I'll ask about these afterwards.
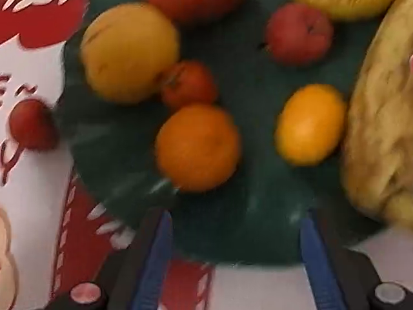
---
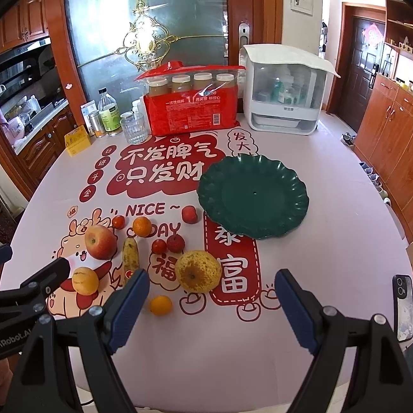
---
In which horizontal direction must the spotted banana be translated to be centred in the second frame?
right

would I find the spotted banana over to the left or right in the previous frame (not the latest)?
right

